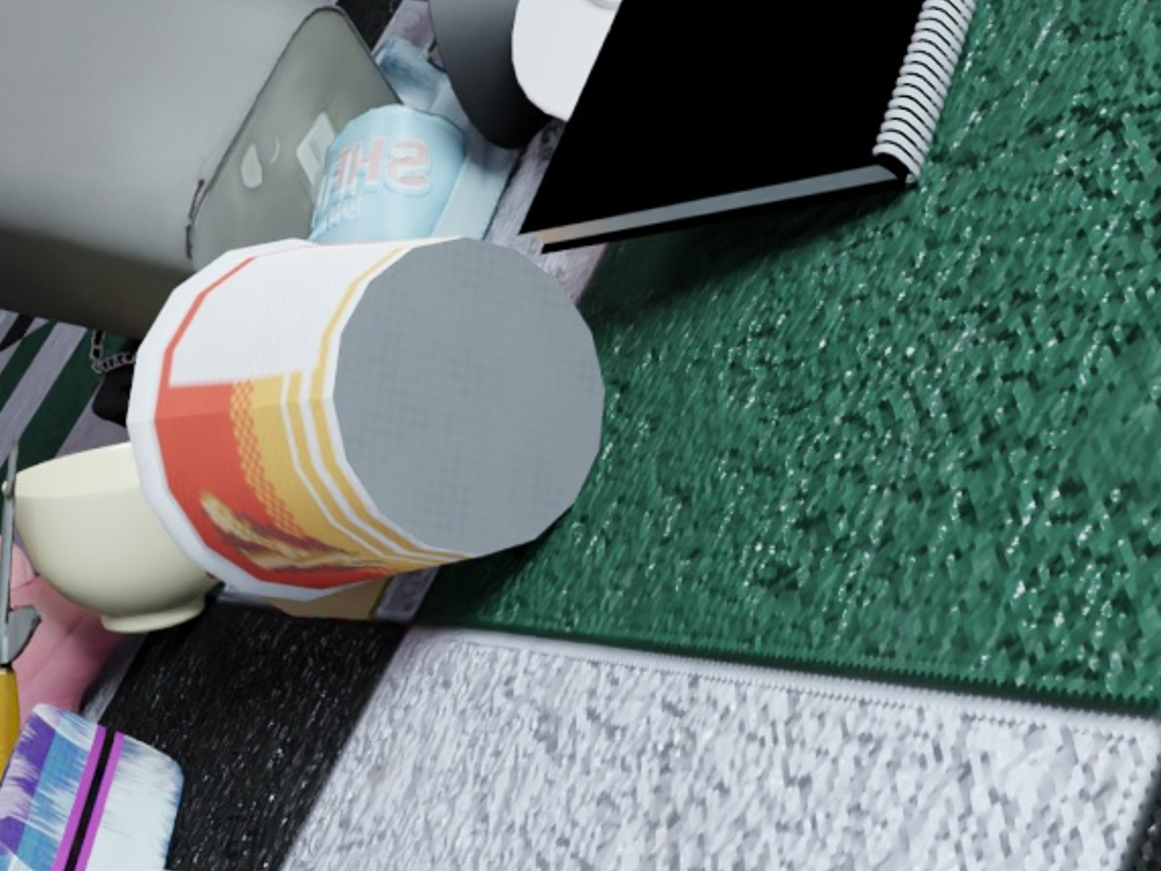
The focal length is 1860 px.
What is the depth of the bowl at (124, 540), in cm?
86.6
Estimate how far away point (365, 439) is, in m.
0.54
